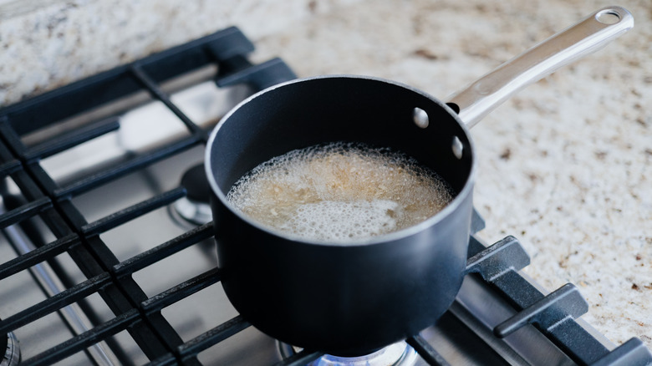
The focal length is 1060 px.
the black saucepan/the stainless steel handle farther from lens: the stainless steel handle
camera range to the pan rim: 588 mm
measured depth of point (324, 290): 606 mm
depth at the pan interior: 744 mm
